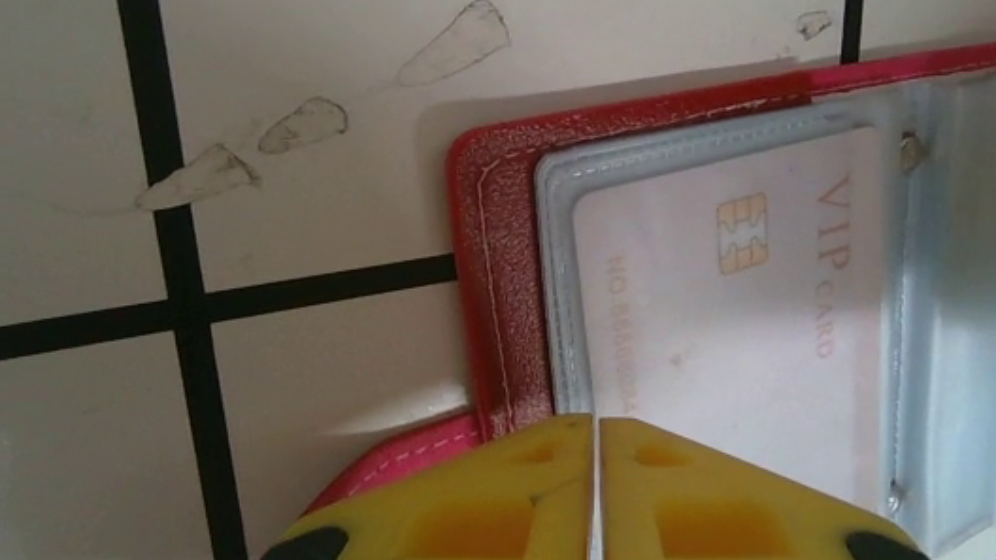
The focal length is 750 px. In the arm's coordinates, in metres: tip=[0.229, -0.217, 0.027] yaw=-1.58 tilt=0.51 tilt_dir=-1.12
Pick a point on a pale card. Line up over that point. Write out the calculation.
Pale card: at (742, 310)
Spot straight below the gripper: (548, 393)
Offset right in the image ~ 0.033 m
Offset up in the image ~ 0.007 m
Image right, in the arm's axes = (cos(yaw), sin(yaw)) = (cos(-1.58), sin(-1.58)) = (-0.009, -1.000)
Image up, in the arm's axes = (-sin(yaw), cos(yaw)) = (1.000, -0.009)
Move = offset right * image right + offset up * image up = 0.033 * (-0.009, -1.000) + 0.007 * (1.000, -0.009) = (0.007, -0.033) m
Target = tip + move = (0.229, -0.217) + (0.007, -0.033) = (0.236, -0.250) m
Distance to move = sqrt(0.007**2 + (-0.033)**2) = 0.034 m
Lined up before moving (within 0.02 m)? 0.034 >= 0.02, so no
